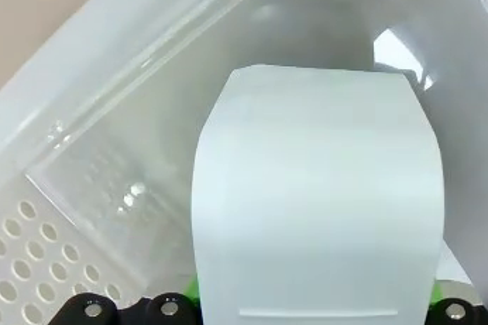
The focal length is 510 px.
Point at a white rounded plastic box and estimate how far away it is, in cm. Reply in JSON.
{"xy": [316, 209], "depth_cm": 8.3}
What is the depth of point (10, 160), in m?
0.192
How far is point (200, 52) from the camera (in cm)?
16.8
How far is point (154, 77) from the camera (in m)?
0.173
